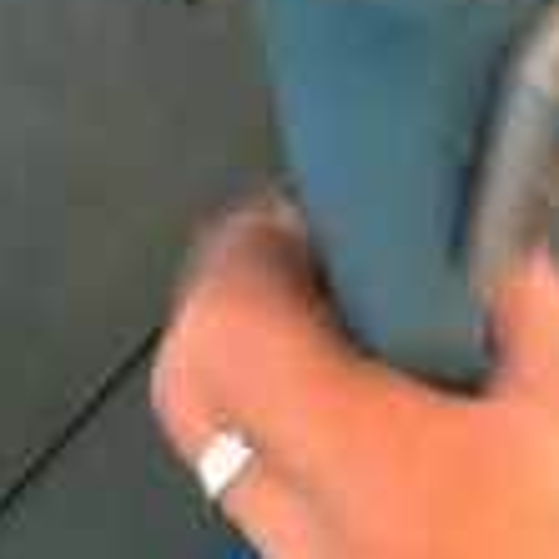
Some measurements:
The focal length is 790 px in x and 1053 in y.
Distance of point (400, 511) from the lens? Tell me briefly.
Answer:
It's about 15.2 centimetres away.
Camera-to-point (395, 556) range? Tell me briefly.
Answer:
Around 15.2 centimetres.
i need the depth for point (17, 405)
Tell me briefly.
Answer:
Its depth is about 44.0 centimetres.
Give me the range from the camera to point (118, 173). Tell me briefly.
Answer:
Roughly 46.9 centimetres from the viewpoint.
